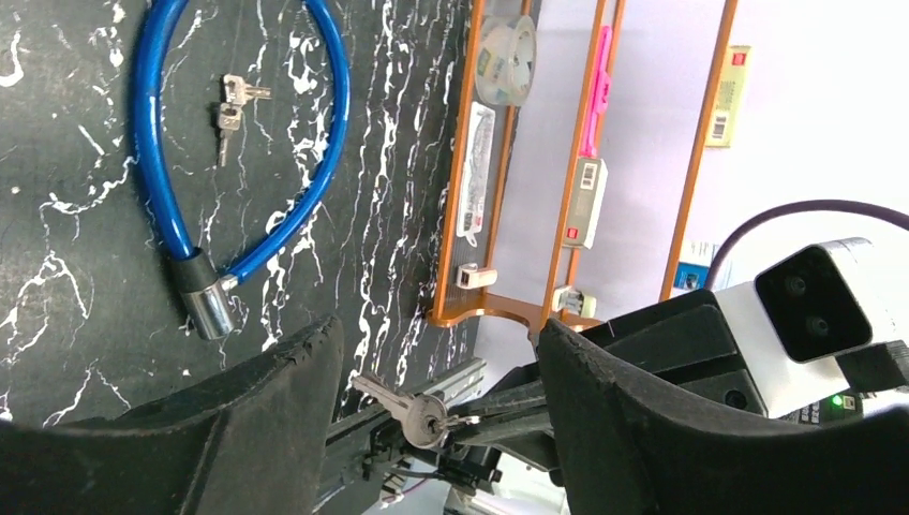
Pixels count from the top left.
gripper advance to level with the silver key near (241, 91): 199 millimetres.
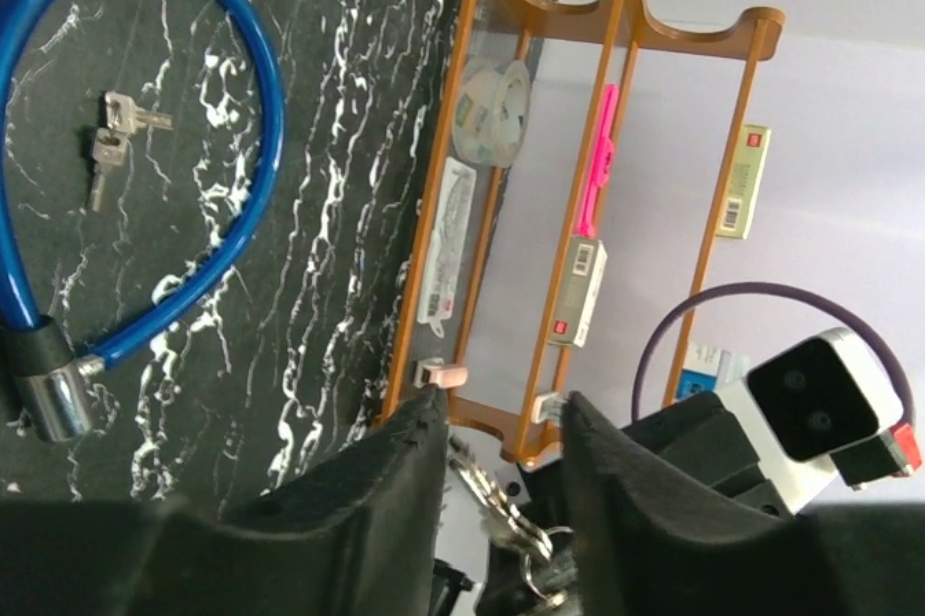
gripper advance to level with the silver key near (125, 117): 187 millimetres.
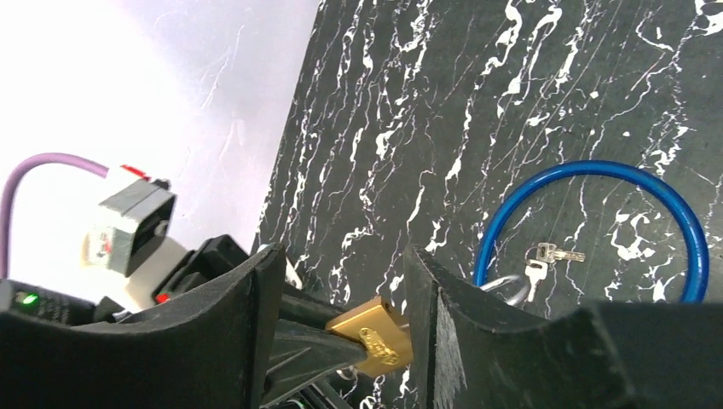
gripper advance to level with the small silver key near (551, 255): 106 millimetres.
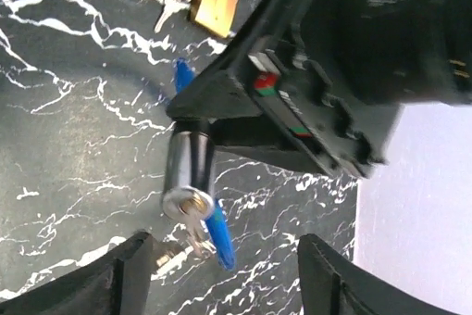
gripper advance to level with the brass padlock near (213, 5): 322 millimetres.
